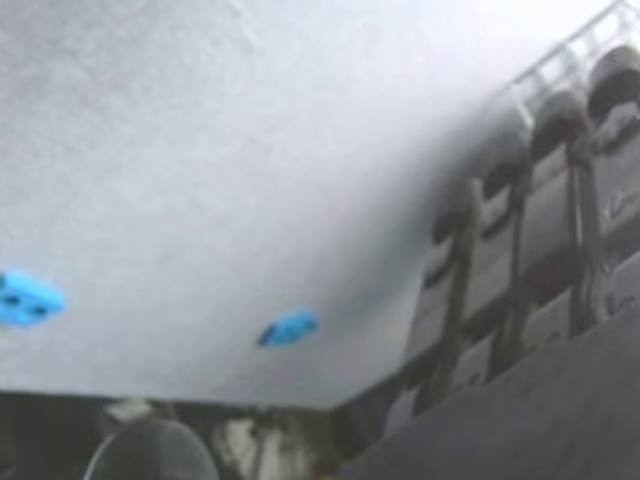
The camera sees the spot at pixel (15, 159) at a depth of 27.2 cm.
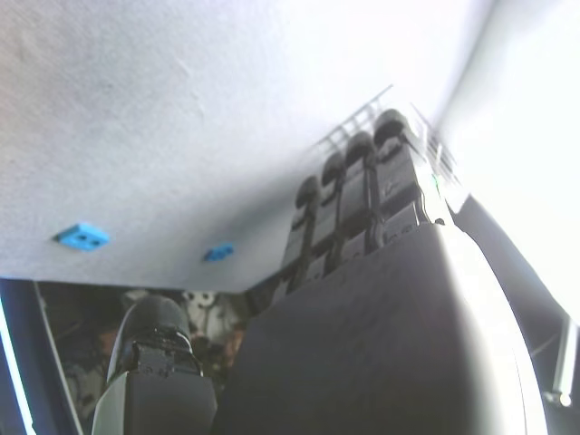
The camera sees the spot at pixel (154, 51) at a depth of 19.0 cm.
